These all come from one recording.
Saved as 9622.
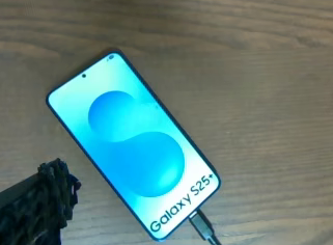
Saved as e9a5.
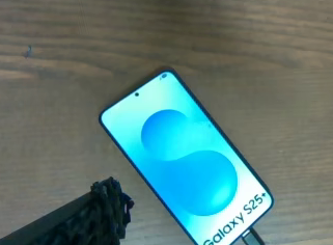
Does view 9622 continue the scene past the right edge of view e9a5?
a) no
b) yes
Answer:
b)
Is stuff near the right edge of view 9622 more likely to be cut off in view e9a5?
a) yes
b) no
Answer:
a)
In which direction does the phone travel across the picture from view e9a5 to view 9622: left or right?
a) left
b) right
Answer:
a)
